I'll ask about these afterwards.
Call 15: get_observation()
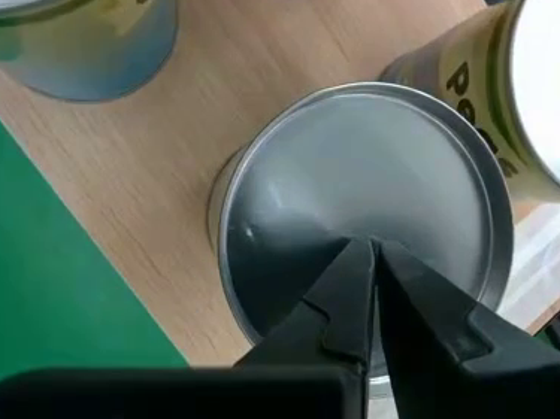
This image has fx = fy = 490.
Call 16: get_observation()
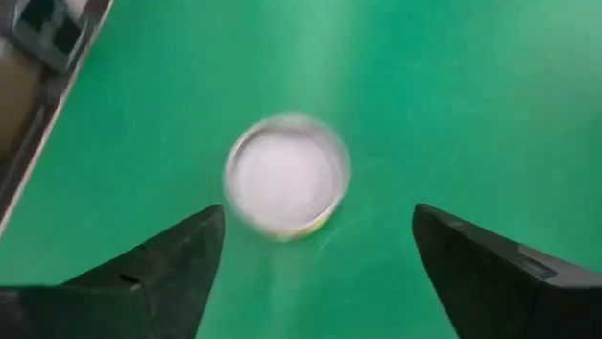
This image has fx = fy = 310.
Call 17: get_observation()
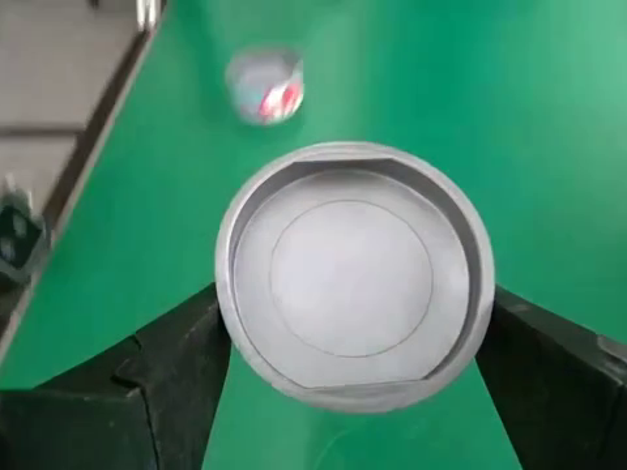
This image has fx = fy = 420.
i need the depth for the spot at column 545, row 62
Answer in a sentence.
Looking through the camera, the spot at column 545, row 62 is about 39.5 cm away.
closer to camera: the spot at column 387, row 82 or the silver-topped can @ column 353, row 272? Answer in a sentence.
Of the spot at column 387, row 82 and the silver-topped can @ column 353, row 272, the lower depth value goes to the silver-topped can @ column 353, row 272.
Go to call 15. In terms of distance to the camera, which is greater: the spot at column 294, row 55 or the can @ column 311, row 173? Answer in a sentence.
Of the spot at column 294, row 55 and the can @ column 311, row 173, the one with the larger depth is the spot at column 294, row 55.
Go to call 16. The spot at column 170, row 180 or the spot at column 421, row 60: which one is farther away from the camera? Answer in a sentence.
Of the spot at column 170, row 180 and the spot at column 421, row 60, the one sitting further away is the spot at column 421, row 60.
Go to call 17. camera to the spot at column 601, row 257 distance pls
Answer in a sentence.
The depth at the spot at column 601, row 257 is 26.8 cm.
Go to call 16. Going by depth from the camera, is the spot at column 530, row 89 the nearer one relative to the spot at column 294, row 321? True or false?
false
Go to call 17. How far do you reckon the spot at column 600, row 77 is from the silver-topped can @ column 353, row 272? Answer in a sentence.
Taking depth into account, the spot at column 600, row 77 and the silver-topped can @ column 353, row 272 are 40.1 cm apart.
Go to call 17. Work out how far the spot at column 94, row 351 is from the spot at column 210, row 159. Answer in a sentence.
The 3D distance between the spot at column 94, row 351 and the spot at column 210, row 159 comes to 16.6 cm.
